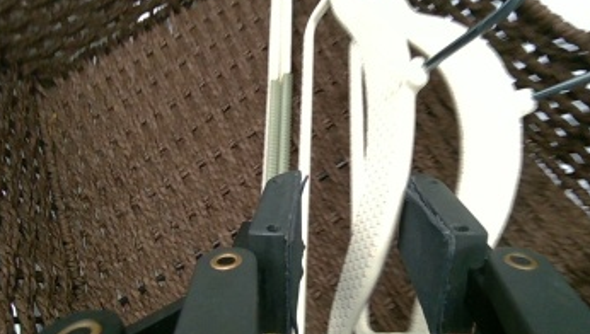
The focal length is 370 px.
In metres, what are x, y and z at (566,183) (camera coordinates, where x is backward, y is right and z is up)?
(-0.182, 0.140, -0.008)

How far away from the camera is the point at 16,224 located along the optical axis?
0.652 ft

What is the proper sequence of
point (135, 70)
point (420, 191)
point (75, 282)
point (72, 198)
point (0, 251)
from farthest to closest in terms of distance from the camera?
point (135, 70)
point (72, 198)
point (75, 282)
point (0, 251)
point (420, 191)

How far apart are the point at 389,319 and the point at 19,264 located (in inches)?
7.32

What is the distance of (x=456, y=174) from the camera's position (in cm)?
19.7

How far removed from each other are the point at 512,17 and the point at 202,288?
17.7 cm

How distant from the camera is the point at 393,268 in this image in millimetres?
187

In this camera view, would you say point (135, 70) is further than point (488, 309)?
Yes

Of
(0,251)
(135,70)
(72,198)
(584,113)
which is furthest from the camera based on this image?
(135,70)

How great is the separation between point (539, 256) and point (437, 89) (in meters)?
0.169

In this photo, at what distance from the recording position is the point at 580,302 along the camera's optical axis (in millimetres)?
54

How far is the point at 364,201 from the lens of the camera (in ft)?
0.298

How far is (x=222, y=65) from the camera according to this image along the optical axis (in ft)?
0.852

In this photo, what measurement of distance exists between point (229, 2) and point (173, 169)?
0.440ft

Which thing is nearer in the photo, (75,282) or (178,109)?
(75,282)

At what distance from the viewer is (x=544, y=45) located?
0.506 ft

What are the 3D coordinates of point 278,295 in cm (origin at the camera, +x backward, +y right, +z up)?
(-7.6, -0.3, -2.7)

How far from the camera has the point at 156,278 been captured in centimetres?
21.1

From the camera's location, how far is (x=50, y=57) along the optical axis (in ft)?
0.894

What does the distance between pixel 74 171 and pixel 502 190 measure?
254 mm

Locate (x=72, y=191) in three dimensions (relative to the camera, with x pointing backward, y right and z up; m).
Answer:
(-0.244, -0.143, -0.016)

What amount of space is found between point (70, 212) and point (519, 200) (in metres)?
0.263

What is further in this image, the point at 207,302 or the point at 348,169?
the point at 348,169
